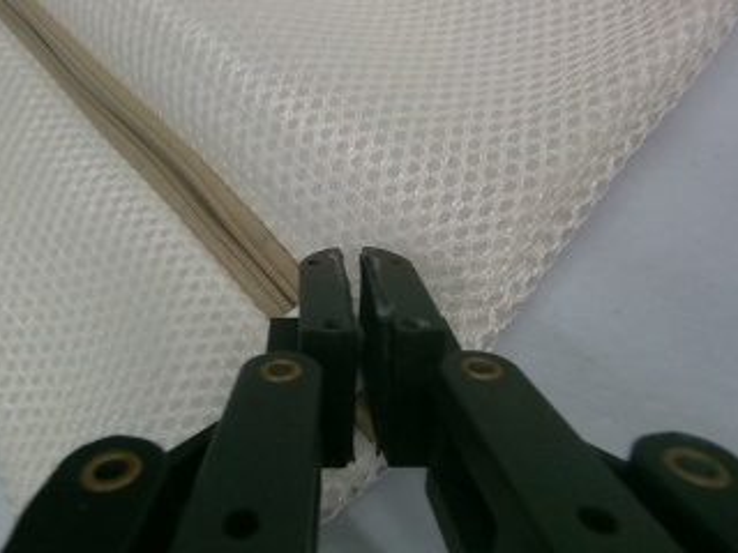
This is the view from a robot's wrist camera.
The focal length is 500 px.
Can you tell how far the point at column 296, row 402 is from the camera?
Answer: About 61 millimetres from the camera.
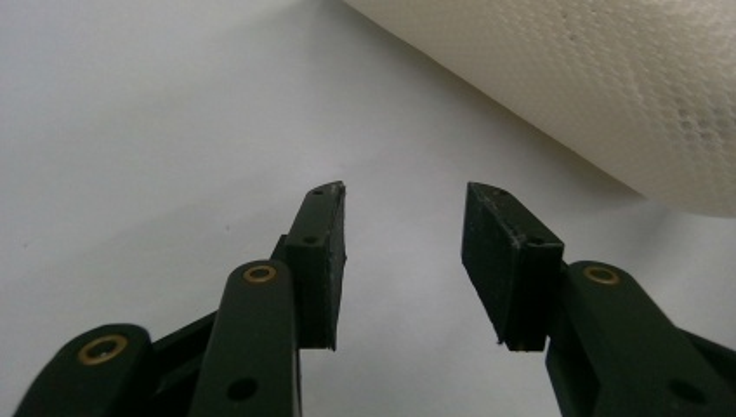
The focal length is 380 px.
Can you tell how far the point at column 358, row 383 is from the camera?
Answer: About 150 millimetres from the camera.
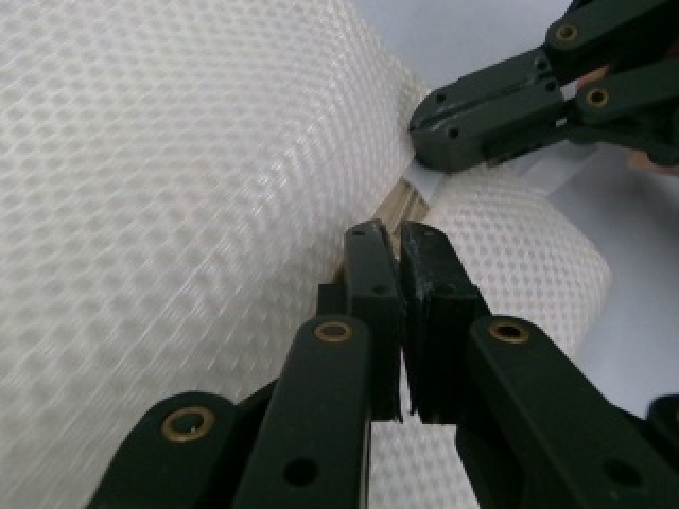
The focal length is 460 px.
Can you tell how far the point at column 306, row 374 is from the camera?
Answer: About 60 millimetres from the camera.
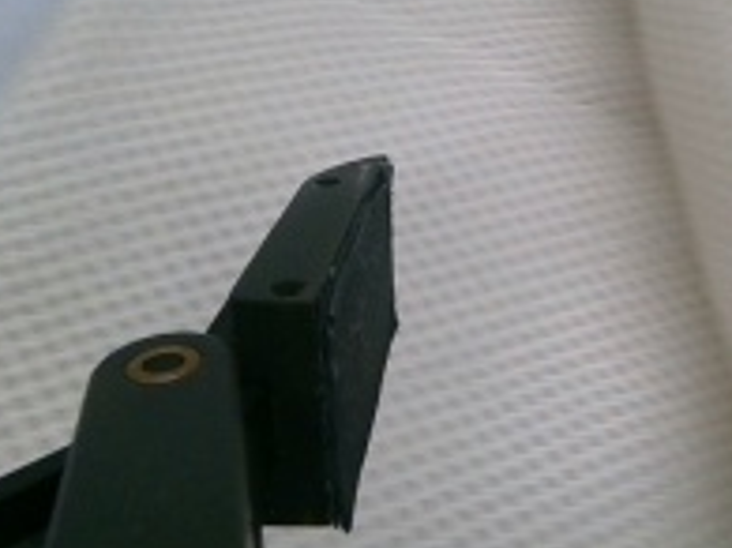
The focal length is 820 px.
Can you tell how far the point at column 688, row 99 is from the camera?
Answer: About 179 millimetres from the camera.
